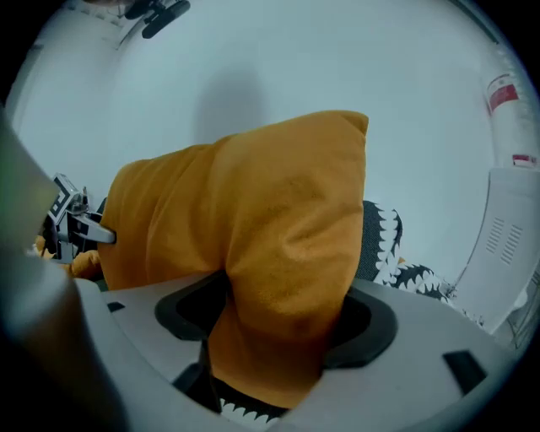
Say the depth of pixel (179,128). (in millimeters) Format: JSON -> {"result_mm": 290}
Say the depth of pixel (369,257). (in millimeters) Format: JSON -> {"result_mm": 175}
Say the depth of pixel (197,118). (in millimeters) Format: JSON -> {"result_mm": 270}
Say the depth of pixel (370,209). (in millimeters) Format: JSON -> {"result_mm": 192}
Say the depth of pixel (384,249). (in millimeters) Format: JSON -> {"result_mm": 171}
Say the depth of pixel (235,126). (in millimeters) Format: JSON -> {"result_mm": 256}
